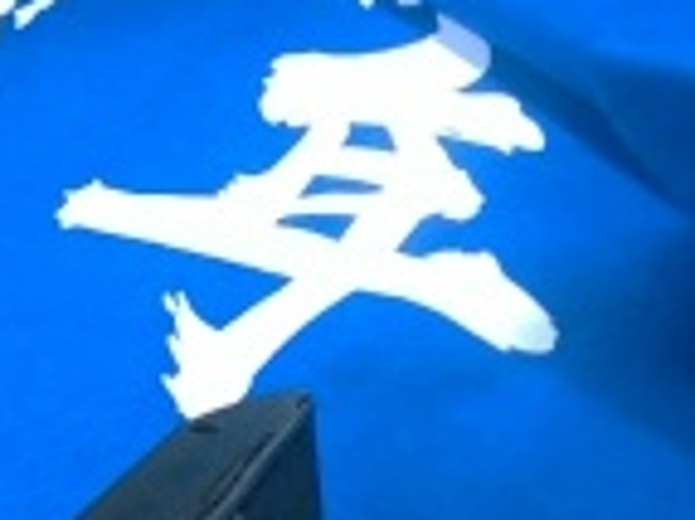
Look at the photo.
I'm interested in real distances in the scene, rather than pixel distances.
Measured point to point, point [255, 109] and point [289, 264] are 1in apart.
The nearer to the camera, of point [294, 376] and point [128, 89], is point [294, 376].
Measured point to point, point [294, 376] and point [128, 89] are 2in apart.
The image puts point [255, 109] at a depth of 6in.
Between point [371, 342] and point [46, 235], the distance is 2in.
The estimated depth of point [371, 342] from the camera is 5in.
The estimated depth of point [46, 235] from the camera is 6in.
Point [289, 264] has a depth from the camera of 5in.
